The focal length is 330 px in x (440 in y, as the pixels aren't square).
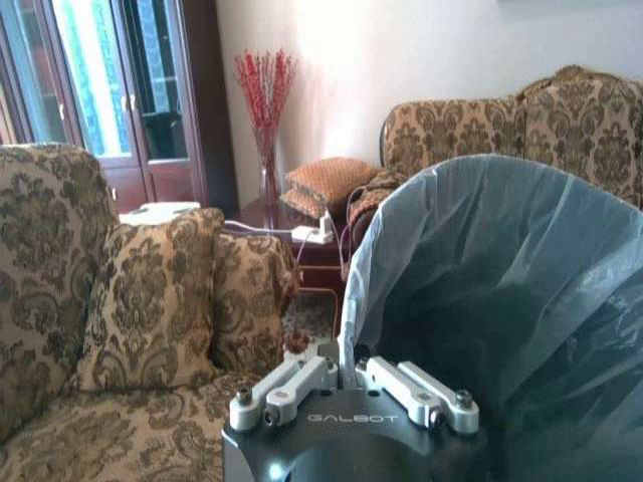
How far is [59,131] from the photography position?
2.434 m

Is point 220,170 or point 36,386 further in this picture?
point 220,170

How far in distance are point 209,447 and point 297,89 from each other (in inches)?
78.26

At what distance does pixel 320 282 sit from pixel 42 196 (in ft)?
3.687

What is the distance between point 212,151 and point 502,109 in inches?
73.25

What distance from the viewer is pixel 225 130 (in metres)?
2.468

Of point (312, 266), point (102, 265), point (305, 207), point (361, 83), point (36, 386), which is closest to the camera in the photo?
point (36, 386)

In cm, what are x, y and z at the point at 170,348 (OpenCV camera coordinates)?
(-44.6, 22.8, 93.9)

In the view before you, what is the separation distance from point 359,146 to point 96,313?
5.817 feet

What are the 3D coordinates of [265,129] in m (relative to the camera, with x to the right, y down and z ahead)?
(-0.407, -0.592, 2.248)

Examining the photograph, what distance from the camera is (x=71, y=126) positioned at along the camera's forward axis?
7.767 ft

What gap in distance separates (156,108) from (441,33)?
75.60 inches

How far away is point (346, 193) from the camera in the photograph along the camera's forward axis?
6.125 ft

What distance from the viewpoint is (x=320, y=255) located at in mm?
1649

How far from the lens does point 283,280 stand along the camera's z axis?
3.521 ft

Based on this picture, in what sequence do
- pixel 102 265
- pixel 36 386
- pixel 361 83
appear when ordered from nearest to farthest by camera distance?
pixel 36 386, pixel 102 265, pixel 361 83

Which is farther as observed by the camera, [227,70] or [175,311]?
[227,70]

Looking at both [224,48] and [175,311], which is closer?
[175,311]

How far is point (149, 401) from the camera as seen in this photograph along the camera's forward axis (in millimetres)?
900

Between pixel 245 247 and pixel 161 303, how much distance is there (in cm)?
28.8

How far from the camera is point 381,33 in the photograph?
214.6 centimetres

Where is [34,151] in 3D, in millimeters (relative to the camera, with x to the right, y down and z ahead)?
(-921, -220, 1033)

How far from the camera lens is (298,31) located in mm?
2263
